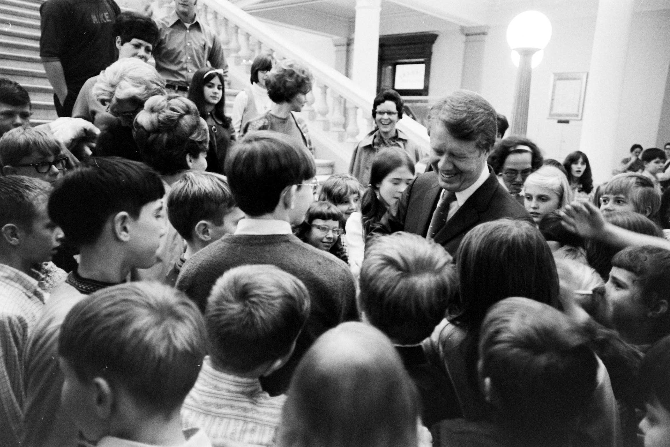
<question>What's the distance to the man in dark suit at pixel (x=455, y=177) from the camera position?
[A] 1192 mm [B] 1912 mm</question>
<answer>[B]</answer>
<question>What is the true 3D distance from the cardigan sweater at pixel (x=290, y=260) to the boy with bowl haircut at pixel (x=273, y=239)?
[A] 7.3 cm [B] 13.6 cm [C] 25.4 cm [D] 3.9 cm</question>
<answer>[A]</answer>
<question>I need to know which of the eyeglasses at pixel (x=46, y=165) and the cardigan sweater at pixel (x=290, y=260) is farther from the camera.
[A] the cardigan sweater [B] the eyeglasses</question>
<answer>[B]</answer>
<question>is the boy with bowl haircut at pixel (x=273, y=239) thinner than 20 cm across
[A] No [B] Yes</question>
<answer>[A]</answer>
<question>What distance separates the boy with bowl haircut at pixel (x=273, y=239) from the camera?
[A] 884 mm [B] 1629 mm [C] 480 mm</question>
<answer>[B]</answer>
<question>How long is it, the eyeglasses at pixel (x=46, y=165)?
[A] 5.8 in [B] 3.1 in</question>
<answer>[A]</answer>
